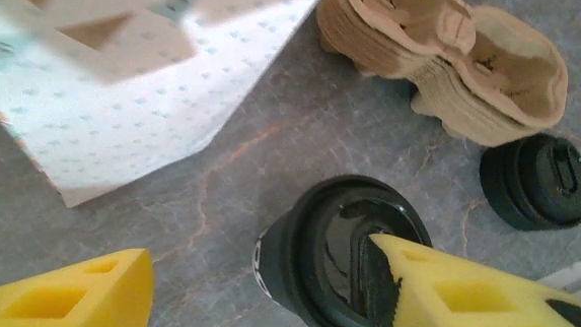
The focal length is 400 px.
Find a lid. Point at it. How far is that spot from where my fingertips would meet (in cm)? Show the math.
Where the fingertips would meet: pixel (256, 256), depth ≈ 9.4 cm
Lid: pixel (365, 208), depth ≈ 21.2 cm
Ahead = object depth - fingertip depth = 21.2 - 9.4 = 11.8 cm
Right of the fingertips ≈ 6.0 cm
Down from the fingertips ≈ 1.9 cm
Total distance = sqrt(ahead^2 + right^2 + down^2) = sqrt(11.8^2 + 6.0^2 + 1.9^2) = 13.4 cm
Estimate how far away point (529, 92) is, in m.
0.343
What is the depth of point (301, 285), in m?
0.196
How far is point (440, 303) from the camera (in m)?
0.062
